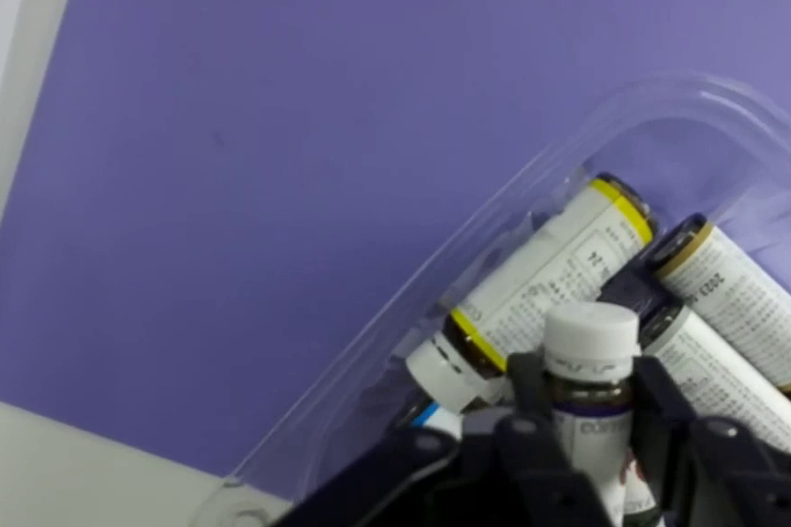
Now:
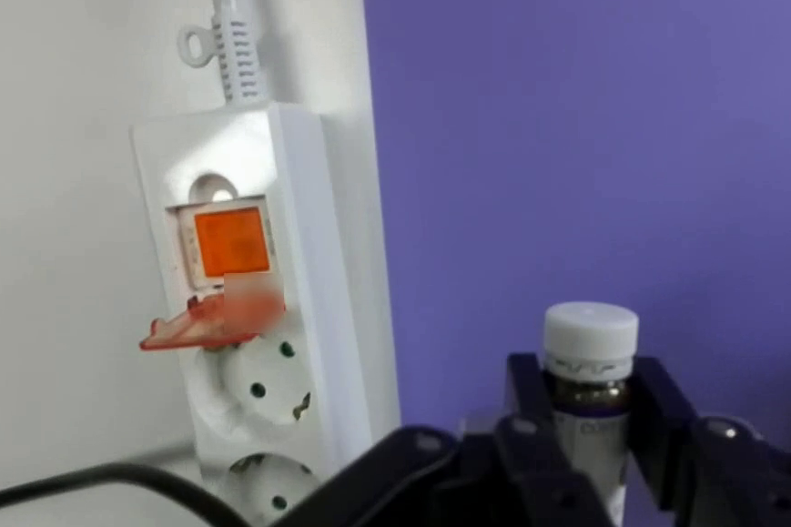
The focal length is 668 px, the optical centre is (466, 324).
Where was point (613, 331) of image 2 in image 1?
moved
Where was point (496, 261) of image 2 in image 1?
[180, 30]
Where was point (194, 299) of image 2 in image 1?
out of view
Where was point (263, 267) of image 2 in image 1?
out of view
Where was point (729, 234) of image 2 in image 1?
[404, 90]
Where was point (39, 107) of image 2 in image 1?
out of view
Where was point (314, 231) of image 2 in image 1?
out of view
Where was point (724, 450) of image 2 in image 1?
on the gripper
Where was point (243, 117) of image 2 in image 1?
out of view
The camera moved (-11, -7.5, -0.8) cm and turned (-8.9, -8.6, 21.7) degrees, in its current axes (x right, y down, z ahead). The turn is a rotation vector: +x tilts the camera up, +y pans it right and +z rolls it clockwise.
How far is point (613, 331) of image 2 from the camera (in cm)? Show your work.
In image 1: it moved, so can't triangulate
Estimated depth: about 15.6 cm
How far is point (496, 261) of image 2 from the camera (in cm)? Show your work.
In image 1: (180, 30)
Lens distortion: small
With the camera's turn undone = (180, 30) rotated by (8.9, 8.6, -21.7) degrees = (169, 36)
Parallax in x = 169 - 496 = -327 px
Pixels from centre = 169 - 466 = -297 px
Depth = (focal length * move right - pixels from centre * move ahead) / parallax = (668 * (-11) - (-297) * (-0.8)) / (-327) = (-7348 - 237.6) / (-327) = -7585.6 / (-327) = 23.2 cm
